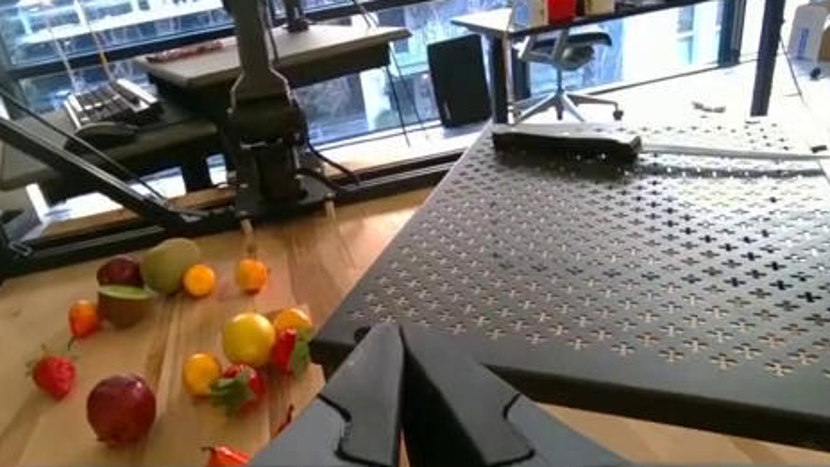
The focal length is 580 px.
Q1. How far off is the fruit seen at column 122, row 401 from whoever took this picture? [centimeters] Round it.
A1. About 40 cm from the camera.

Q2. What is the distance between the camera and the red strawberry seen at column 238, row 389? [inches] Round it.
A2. The camera is 16 in from the red strawberry seen at column 238, row 389.

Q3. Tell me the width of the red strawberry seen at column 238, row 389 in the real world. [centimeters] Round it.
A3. Looks like 3 cm.

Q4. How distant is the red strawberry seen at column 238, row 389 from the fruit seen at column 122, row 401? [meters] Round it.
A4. It comes to 0.08 m.

